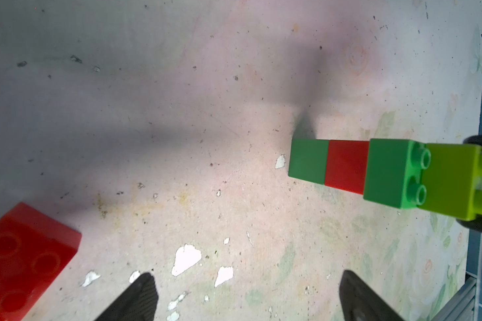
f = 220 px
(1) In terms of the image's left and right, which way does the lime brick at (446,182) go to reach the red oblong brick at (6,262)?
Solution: left
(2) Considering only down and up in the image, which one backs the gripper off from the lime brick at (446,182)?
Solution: down
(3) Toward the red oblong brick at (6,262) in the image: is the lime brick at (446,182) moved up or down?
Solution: down
